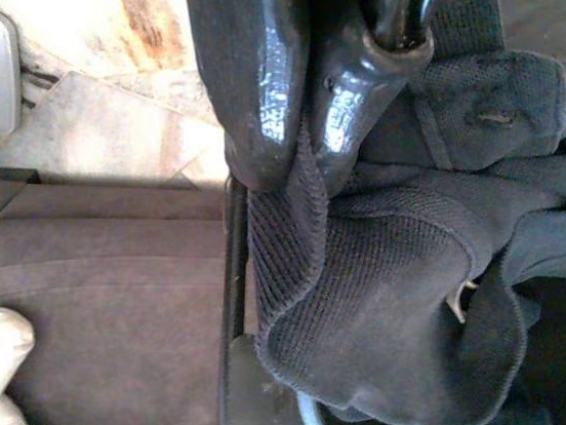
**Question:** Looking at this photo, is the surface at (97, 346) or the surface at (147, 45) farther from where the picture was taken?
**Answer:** The surface at (147, 45) lies farther out.

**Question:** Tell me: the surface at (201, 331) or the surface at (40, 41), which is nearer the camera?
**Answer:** It looks like the surface at (201, 331) is nearer.

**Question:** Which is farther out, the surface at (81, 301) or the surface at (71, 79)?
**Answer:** It would be the surface at (71, 79).

